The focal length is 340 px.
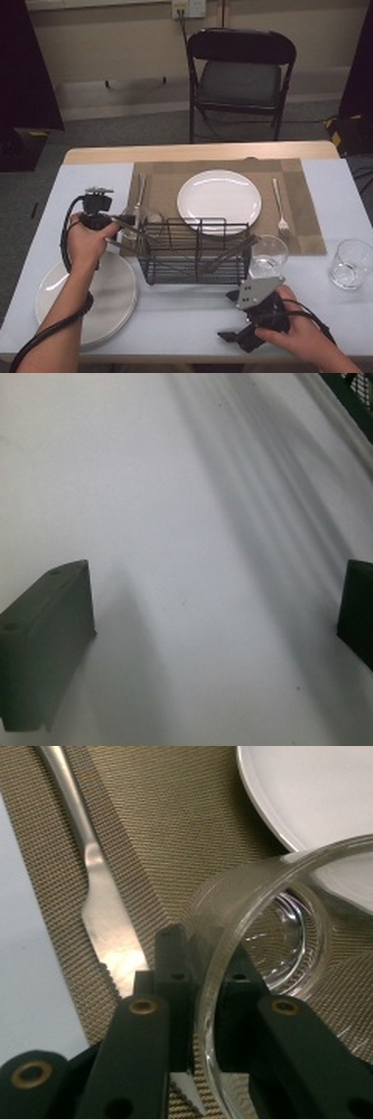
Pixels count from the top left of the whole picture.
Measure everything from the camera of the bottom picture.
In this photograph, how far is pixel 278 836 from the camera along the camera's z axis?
0.192 meters

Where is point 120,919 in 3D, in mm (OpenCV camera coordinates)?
(-31, -6, 155)

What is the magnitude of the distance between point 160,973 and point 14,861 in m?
0.111

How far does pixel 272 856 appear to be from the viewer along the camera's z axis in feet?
0.647

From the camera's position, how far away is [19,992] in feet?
0.425

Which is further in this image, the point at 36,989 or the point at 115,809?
the point at 115,809

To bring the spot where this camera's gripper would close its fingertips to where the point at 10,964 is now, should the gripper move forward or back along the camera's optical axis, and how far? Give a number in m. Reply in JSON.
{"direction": "forward", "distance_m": 0.019}

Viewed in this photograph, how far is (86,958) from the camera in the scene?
0.144 metres

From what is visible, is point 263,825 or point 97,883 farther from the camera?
point 263,825

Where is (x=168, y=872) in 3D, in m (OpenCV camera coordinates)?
(-0.010, -0.032, 0.180)

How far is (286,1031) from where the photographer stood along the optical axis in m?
0.065

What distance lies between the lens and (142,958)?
0.492 feet

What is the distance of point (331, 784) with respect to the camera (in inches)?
10.11

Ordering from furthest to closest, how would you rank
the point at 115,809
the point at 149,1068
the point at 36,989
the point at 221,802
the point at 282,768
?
the point at 282,768, the point at 221,802, the point at 115,809, the point at 36,989, the point at 149,1068

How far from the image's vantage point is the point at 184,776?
217 millimetres

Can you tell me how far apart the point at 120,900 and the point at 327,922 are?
0.113 m

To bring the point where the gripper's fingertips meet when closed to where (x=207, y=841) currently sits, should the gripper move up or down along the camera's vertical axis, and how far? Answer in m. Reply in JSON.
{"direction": "up", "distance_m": 0.061}

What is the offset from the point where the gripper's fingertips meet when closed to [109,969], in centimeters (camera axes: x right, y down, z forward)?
(-3.4, 0.8, 2.9)

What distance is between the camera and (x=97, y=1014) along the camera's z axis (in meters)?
0.136

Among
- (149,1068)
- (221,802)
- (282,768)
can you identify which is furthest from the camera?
(282,768)

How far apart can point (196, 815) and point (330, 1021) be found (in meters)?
0.137

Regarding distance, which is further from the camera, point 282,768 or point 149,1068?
point 282,768

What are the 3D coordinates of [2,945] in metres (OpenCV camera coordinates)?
(-0.077, 0.006, 0.135)

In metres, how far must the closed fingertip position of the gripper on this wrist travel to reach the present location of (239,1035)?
0.039

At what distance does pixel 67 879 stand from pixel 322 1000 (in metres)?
0.141

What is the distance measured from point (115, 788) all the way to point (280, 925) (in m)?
0.121
